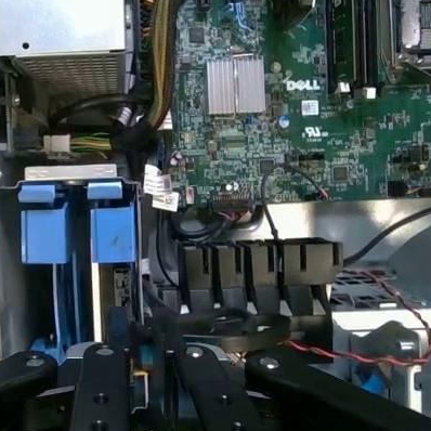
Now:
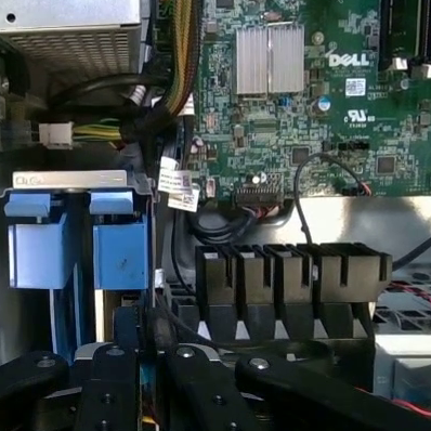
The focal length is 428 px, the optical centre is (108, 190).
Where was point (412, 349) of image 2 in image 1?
[364, 324]
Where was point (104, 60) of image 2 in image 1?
[96, 83]
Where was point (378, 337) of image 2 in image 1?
[335, 314]
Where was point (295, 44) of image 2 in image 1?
[256, 72]
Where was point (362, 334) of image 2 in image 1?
[321, 311]
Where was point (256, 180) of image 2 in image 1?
[229, 188]
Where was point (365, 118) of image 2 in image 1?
[320, 134]
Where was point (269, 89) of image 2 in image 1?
[236, 110]
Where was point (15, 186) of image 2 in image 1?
[27, 179]
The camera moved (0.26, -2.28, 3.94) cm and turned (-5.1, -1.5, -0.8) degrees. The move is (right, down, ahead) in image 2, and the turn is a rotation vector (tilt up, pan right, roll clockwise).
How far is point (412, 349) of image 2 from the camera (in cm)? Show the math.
Same point in image 1: (364, 324)
Lens distortion: small
Corrected for the turn = (364, 324) rotated by (5.1, 1.5, 0.8) degrees = (371, 289)
Shift in y = 289 - 349 = -60 px
Pixels from centre = 289 - 190 = 99 px
Depth = (focal length × move down - pixels from centre × move ahead) / shift = (428 × (-2.28) - 99 × 3.94) / (-60) = (-975.84 - 390.06) / (-60) = -1365.9 / (-60) = 22.8 cm
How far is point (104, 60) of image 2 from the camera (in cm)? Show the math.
Same point in image 1: (96, 83)
Lens distortion: small
Corrected for the turn = (96, 83) rotated by (5.1, 1.5, 0.8) degrees = (109, 41)
Shift in y = 41 - 60 = -19 px
Pixels from centre = 41 - 190 = -149 px
Depth = (focal length × move down - pixels from centre × move ahead) / shift = (428 × (-2.28) - (-149) × 3.94) / (-19) = (-975.84 - (-587.06)) / (-19) = -388.78 / (-19) = 20.5 cm
